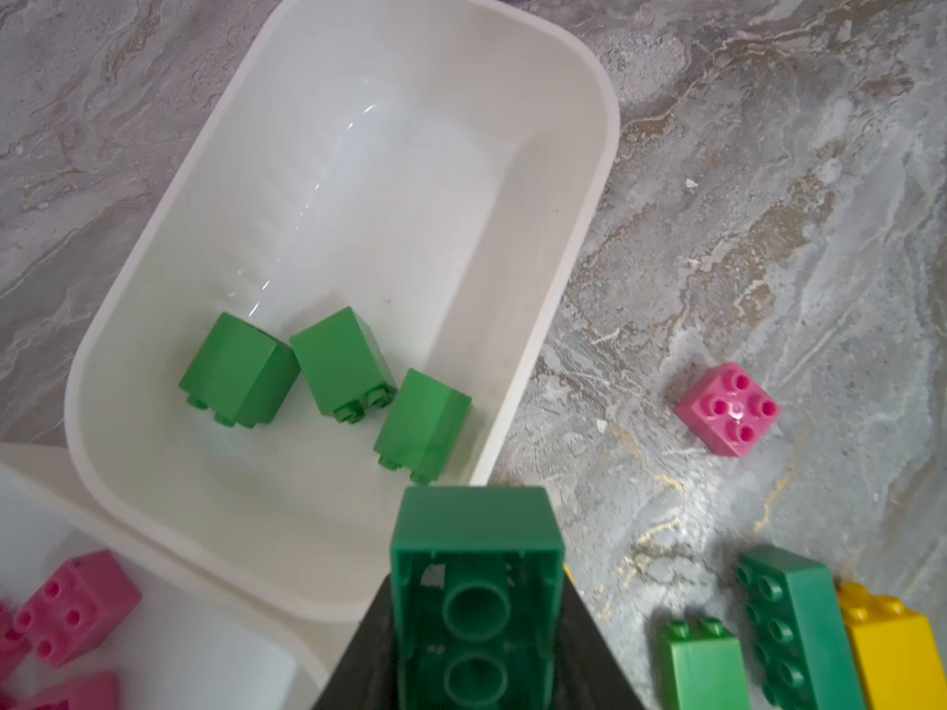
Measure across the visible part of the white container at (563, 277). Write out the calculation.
Actual size ~ 16.7 cm
Edges: (174, 176), (511, 423)
Size in the image = sqrt((511 - 174)**2 + (423 - 176)**2) = 418 px
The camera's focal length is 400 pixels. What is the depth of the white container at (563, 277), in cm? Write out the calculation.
Distance = focal length * actual size / size in the image = 400 * 16.7 / 418 = 16.0 cm
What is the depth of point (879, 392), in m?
0.210
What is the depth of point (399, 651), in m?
0.075
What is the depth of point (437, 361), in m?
0.214
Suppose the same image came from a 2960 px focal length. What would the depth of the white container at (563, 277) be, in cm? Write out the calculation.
Distance = focal length * actual size / size in the image = 2960 * 16.7 / 418 = 118.3 cm
